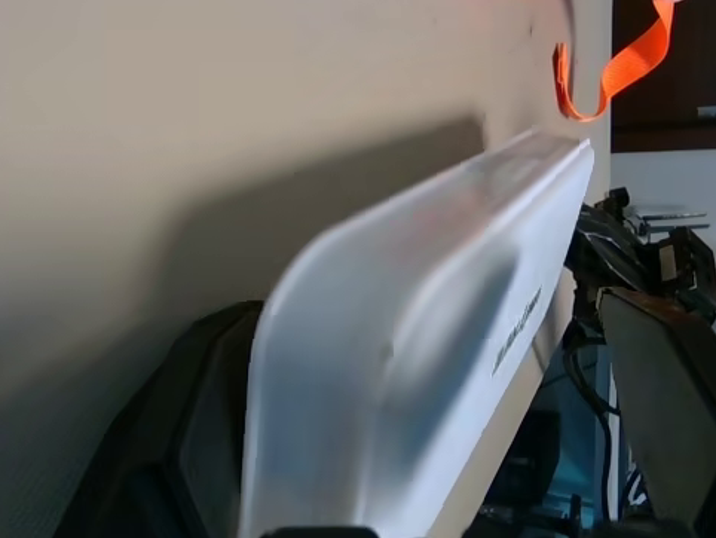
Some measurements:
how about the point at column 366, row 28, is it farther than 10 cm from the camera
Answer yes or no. yes
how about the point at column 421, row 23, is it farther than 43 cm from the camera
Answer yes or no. no
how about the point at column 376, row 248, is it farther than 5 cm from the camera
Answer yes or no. yes
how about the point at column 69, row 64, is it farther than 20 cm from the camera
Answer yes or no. no
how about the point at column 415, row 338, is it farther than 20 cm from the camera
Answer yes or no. no
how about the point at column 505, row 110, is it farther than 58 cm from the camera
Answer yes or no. no
